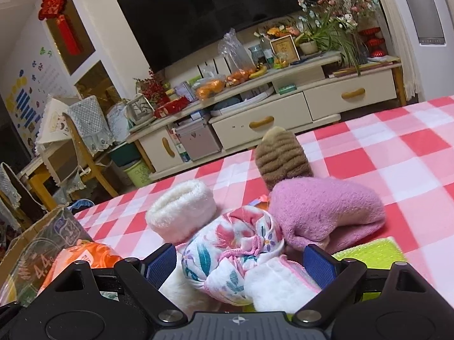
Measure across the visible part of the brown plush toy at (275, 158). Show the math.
Physical size ≈ 5.0 cm
Endpoints: (257, 167), (302, 147)
Apparent size = √((302 - 257)² + (167 - 147)²) = 49 px
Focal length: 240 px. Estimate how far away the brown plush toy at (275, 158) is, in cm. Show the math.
Distance = focal length × physical size / apparent size = 240 × 5.0 / 49 = 24.5 cm
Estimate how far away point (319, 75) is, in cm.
111.6
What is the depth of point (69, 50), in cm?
132.6
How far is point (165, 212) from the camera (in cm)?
25.4
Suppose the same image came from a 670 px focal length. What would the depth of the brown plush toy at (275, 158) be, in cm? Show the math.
Distance = focal length × physical size / apparent size = 670 × 5.0 / 49 = 68.4 cm
